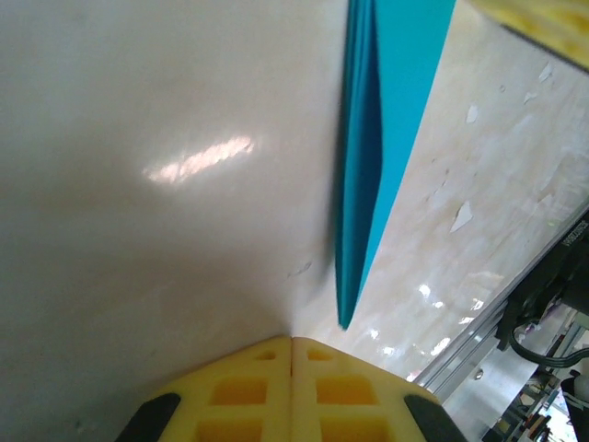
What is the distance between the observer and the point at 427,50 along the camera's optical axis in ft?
0.24

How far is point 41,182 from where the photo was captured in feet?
0.14

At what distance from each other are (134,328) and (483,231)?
0.480ft

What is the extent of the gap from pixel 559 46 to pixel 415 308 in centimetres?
10.1

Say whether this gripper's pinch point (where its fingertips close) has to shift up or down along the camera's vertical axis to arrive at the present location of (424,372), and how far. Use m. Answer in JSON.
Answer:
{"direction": "down", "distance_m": 0.047}

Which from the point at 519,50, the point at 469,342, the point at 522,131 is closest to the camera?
the point at 519,50

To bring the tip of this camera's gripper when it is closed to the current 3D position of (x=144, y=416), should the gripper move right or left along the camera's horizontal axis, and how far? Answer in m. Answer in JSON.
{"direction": "left", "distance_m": 0.024}

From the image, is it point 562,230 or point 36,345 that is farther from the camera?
point 562,230

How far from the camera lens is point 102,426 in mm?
66

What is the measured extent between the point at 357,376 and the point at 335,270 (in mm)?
24

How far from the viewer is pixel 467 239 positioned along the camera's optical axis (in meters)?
0.15

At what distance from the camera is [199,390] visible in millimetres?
66

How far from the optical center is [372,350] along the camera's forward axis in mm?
132

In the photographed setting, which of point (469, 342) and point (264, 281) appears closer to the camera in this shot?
point (264, 281)

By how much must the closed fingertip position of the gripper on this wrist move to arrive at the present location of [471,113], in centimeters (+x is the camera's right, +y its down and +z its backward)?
(5.2, -6.6, -1.0)

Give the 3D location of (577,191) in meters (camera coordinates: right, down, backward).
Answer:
(0.202, -0.022, -0.249)

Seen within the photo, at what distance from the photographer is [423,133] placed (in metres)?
0.09

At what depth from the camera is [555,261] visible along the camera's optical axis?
0.28 meters

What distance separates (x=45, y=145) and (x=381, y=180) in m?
0.06

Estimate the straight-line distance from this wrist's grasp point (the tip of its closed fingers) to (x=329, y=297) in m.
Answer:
0.02

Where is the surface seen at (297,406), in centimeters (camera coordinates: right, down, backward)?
(0.2, 3.1, -6.1)

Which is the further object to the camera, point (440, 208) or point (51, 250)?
point (440, 208)

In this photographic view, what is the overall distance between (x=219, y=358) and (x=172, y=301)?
0.02 meters

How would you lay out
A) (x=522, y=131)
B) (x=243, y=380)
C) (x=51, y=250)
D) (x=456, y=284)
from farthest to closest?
(x=456, y=284)
(x=522, y=131)
(x=243, y=380)
(x=51, y=250)

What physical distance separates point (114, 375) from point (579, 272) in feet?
1.14

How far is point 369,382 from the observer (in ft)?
0.23

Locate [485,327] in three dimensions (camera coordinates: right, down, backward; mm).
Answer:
(137, 72, -250)
